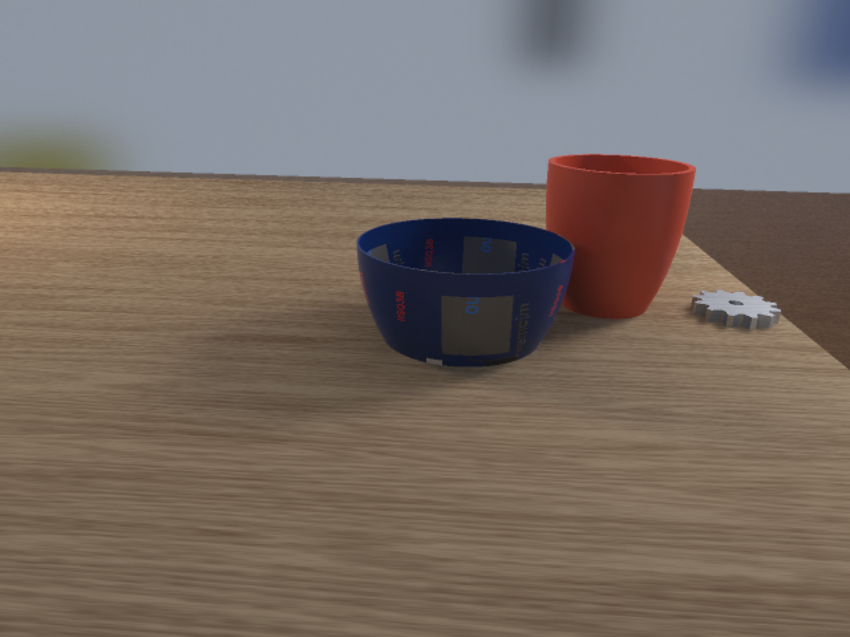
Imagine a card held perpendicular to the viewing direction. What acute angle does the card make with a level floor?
68 degrees
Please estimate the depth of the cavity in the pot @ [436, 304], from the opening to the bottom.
2 inches
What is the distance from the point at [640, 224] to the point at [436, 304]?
5 inches
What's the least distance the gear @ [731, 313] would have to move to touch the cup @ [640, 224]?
1 inch
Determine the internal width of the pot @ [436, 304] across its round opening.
4 inches
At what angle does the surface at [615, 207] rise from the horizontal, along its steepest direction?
88 degrees
